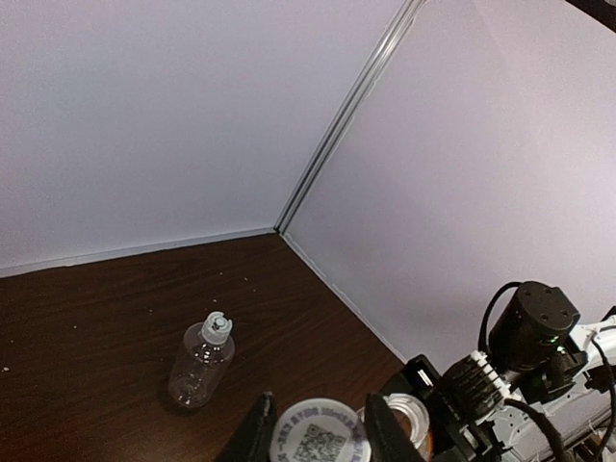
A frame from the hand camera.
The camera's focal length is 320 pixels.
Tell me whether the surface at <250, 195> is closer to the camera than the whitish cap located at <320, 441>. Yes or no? No.
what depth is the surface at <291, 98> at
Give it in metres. It's roughly 0.674 metres from the lens.
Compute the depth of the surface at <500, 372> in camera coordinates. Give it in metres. Estimated at 0.230 metres.
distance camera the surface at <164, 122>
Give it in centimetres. The camera is 49.4 centimetres from the surface at <164, 122>.
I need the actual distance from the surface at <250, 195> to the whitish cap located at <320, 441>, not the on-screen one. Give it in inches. Somewhere around 29.9 inches.
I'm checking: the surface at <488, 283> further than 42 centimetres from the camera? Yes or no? Yes.
